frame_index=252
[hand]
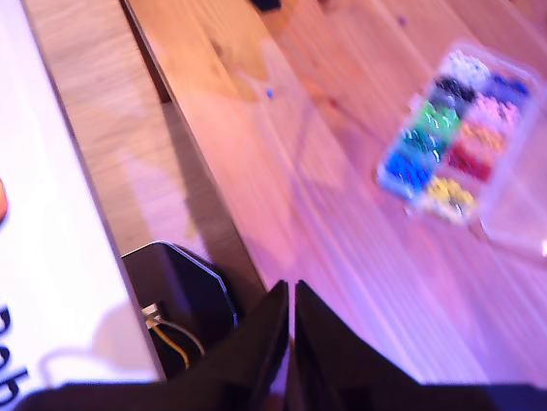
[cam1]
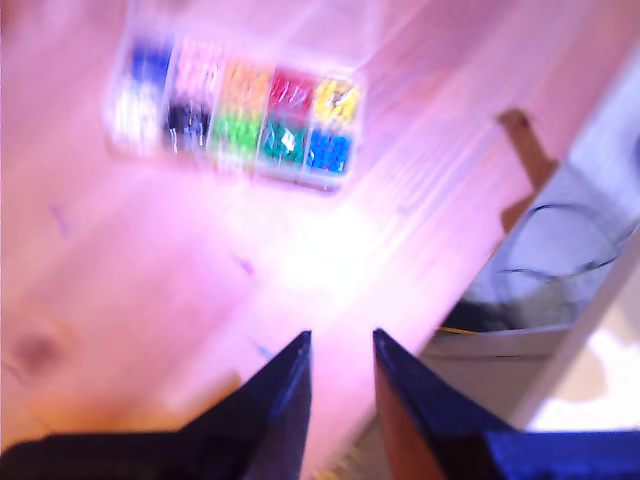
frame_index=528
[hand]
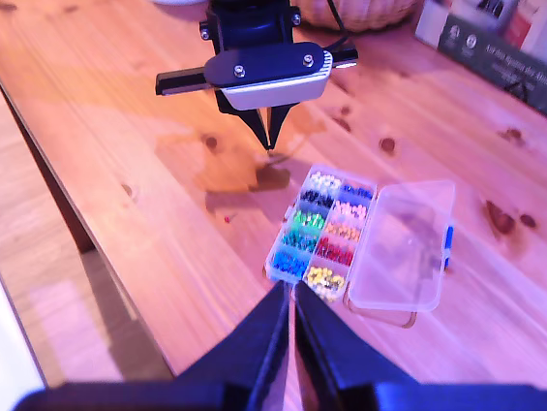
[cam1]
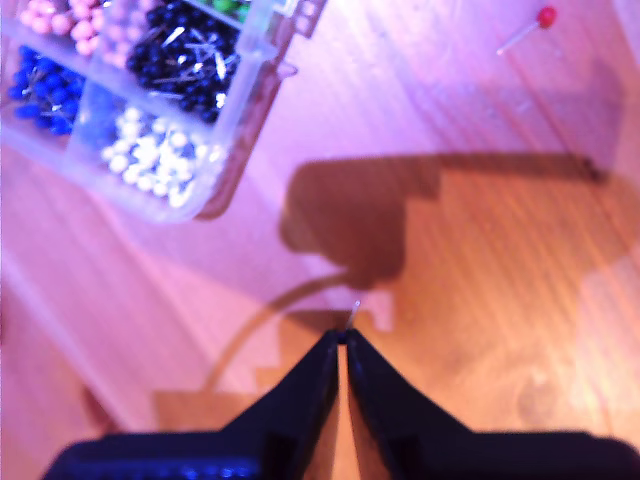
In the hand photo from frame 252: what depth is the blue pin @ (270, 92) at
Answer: About 0.31m.
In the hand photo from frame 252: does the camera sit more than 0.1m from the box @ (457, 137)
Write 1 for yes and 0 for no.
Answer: 1
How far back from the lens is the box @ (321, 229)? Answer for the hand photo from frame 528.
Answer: About 0.37m.
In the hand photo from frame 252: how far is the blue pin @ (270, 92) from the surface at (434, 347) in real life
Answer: About 0.20m.
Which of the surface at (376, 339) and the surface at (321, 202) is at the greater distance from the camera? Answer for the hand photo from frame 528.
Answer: The surface at (321, 202).
